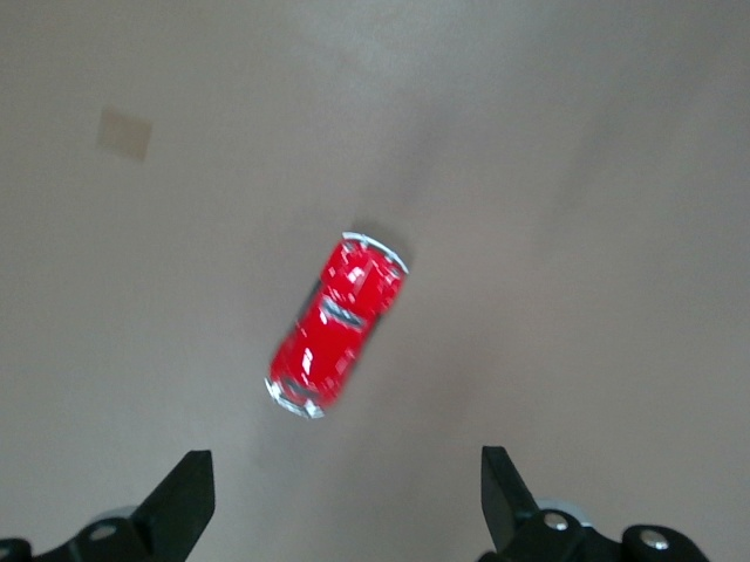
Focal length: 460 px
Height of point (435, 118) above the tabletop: 0 inches.
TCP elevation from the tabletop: 5 inches.
